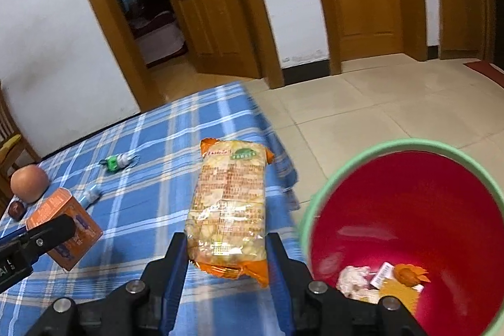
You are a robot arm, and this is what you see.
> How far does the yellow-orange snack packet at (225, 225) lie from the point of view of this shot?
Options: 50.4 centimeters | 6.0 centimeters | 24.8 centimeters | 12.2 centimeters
12.2 centimeters
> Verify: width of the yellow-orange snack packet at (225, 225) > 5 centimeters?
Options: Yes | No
No
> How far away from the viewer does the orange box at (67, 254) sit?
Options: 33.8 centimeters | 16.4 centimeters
16.4 centimeters
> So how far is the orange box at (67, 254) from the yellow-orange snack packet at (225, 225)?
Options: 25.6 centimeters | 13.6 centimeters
13.6 centimeters
